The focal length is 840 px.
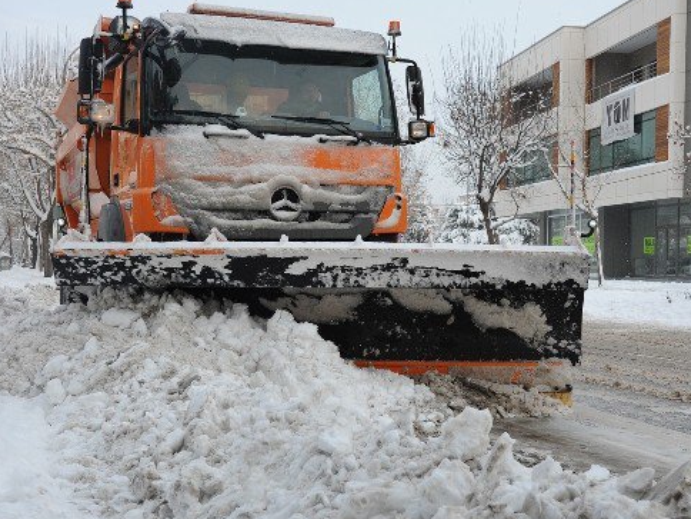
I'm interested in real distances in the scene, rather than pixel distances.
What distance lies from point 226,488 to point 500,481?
108 cm

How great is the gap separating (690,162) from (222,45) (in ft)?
68.2

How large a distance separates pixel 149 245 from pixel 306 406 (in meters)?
1.70

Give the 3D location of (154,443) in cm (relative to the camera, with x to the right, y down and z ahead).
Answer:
(-82, 79, 363)

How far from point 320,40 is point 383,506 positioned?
14.9ft

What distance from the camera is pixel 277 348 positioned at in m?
4.54

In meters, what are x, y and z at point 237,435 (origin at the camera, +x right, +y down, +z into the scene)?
(-0.45, 0.74, 3.53)

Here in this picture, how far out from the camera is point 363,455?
308 centimetres

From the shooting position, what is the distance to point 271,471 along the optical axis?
10.5ft

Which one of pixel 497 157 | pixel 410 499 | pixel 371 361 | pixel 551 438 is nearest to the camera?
pixel 410 499

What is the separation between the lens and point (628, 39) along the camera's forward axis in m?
29.9

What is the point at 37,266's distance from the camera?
1845 inches

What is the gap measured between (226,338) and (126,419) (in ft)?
2.89

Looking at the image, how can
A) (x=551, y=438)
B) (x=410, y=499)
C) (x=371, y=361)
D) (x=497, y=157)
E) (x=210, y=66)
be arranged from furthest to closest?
(x=497, y=157)
(x=210, y=66)
(x=371, y=361)
(x=551, y=438)
(x=410, y=499)

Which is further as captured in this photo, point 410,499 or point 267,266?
point 267,266

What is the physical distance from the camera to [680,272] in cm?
2798

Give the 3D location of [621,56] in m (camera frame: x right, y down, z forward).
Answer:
(10.87, -7.98, 32.53)

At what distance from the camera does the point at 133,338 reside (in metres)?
4.88

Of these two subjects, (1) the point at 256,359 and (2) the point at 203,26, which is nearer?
(1) the point at 256,359

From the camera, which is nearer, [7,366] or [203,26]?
[7,366]

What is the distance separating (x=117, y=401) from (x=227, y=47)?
9.78 feet

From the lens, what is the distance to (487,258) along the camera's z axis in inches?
192

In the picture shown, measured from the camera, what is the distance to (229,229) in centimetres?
575
